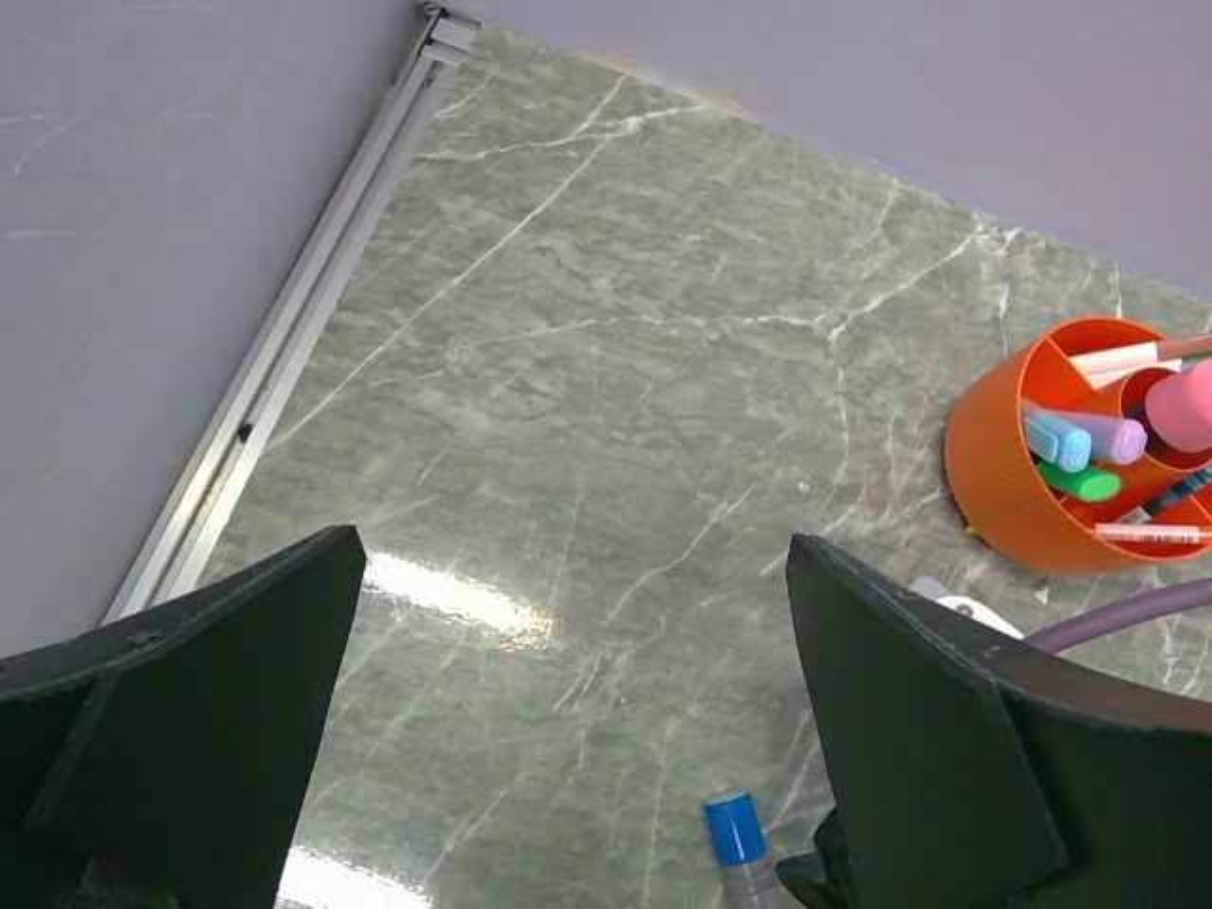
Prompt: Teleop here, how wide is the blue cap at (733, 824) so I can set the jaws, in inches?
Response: 1.0 inches, roughly.

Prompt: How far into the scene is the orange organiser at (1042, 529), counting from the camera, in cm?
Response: The depth is 42.2 centimetres.

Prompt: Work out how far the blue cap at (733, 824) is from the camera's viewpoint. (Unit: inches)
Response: I'd say 15.4 inches.

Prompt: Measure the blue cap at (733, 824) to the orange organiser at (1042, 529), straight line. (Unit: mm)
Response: 241 millimetres

